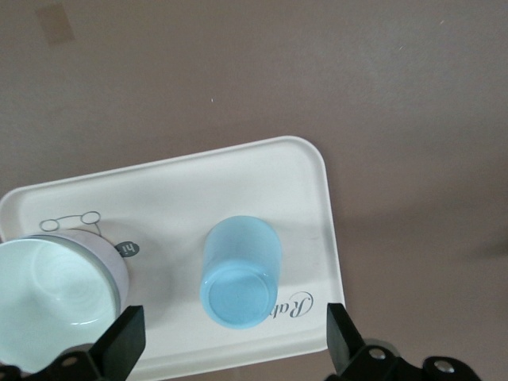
Q1. Would the hand remain short of the light blue cup at x=240, y=278 following a 0.02 m forward move along its axis?
A. Yes
B. No
A1. A

Q2. Would moving the gripper 0.3 m in its pointing direction leave it still before the white bowl at x=51, y=278?
A. No
B. Yes
A2. A

Q3. How far across, left or right, is the white bowl at x=51, y=278 from the jaws?
A. left: 0.18 m
B. right: 0.18 m
A3. A

